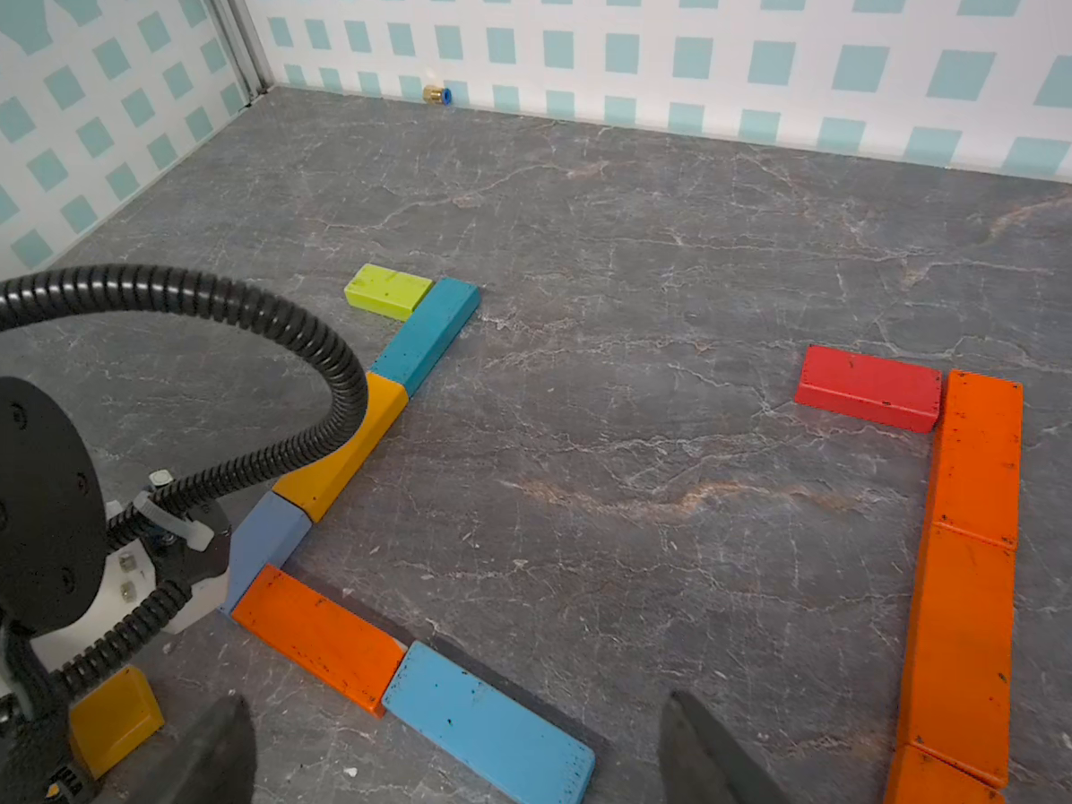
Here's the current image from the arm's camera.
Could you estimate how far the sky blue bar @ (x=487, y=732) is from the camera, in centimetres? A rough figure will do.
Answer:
Estimated at 24 cm.
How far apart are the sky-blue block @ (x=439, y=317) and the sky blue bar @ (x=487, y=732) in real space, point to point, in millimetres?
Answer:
About 233 mm apart.
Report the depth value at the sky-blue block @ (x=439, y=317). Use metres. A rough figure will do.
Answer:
0.39 m, roughly.
